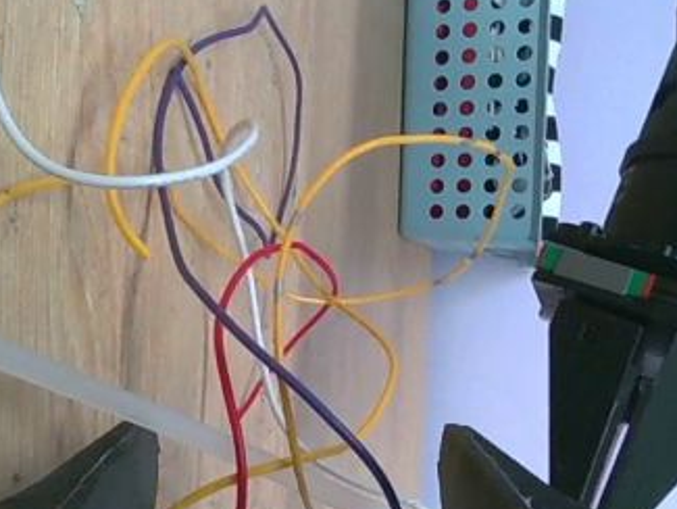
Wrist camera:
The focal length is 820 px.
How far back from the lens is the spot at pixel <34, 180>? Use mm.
Approximately 144 mm.

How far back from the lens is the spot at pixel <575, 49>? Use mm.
Approximately 682 mm.

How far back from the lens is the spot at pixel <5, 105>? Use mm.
Approximately 133 mm.

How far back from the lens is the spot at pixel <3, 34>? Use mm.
Approximately 136 mm.

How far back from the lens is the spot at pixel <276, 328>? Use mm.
Approximately 274 mm.

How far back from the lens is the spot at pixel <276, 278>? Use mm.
Approximately 267 mm.

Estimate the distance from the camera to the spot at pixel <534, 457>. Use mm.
Somewhere near 644 mm.

